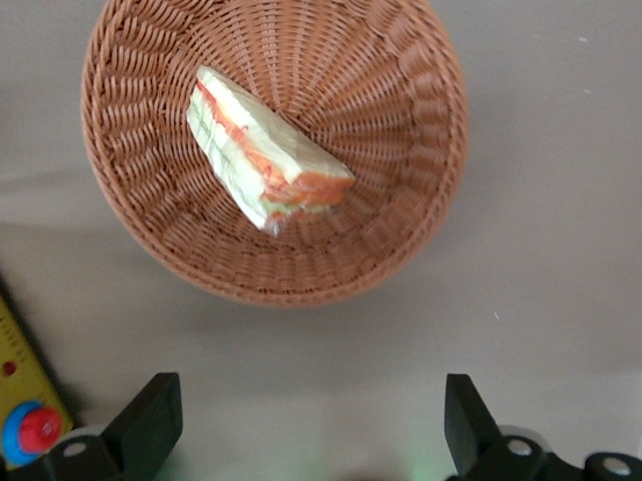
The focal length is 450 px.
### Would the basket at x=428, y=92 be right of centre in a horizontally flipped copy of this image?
no

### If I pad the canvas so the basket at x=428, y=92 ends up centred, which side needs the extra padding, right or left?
right

